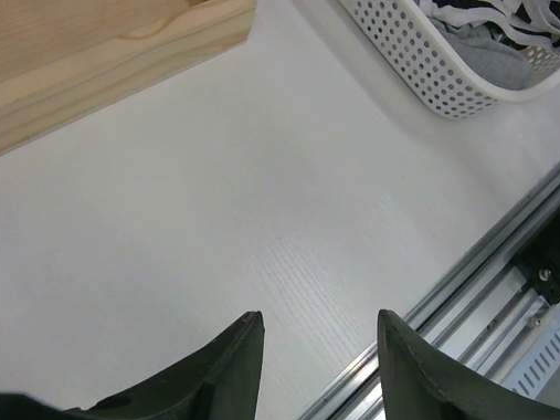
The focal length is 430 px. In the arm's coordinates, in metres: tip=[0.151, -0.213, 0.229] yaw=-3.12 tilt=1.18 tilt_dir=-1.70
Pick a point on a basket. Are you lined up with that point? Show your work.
Basket: pixel (394, 23)
Spot straight below the gripper: (227, 360)
Offset right in the picture ≈ 0.133 m
Offset up in the picture ≈ 0.321 m
Picture right, in the arm's axes = (cos(yaw), sin(yaw)) = (cos(-3.12), sin(-3.12)) = (-1.000, -0.022)
Picture up, in the arm's axes = (-sin(yaw), cos(yaw)) = (0.022, -1.000)
Move = offset right * picture right + offset up * picture up = 0.133 * (-1.000, -0.022) + 0.321 * (0.022, -1.000) = (-0.126, -0.324) m
Target = tip + move = (0.151, -0.213) + (-0.126, -0.324) = (0.025, -0.537) m
Distance to move = sqrt((-0.126)^2 + (-0.324)^2) = 0.348 m
Lined up (within 0.02 m)? 0.348 >= 0.02, so no
